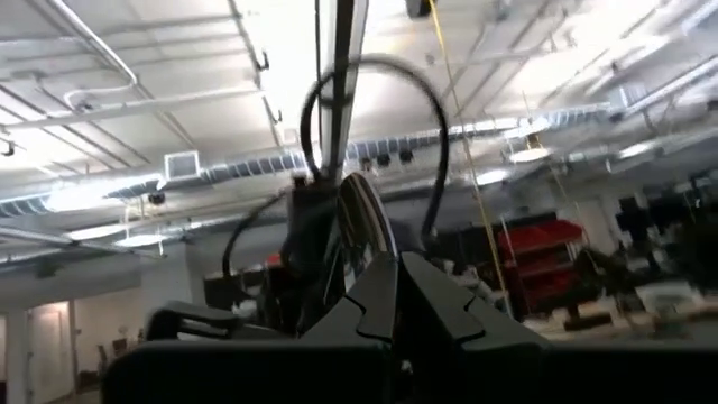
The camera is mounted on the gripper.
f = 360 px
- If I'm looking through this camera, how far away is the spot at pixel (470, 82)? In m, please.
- Around 3.774 m
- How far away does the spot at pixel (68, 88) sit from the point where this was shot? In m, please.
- Around 2.826 m
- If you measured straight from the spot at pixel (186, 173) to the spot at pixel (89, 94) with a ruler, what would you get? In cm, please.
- Around 116.0 cm
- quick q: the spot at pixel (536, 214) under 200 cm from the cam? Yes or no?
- No
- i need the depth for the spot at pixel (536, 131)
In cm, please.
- Around 466.8 cm
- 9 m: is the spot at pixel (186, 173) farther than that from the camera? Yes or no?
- No
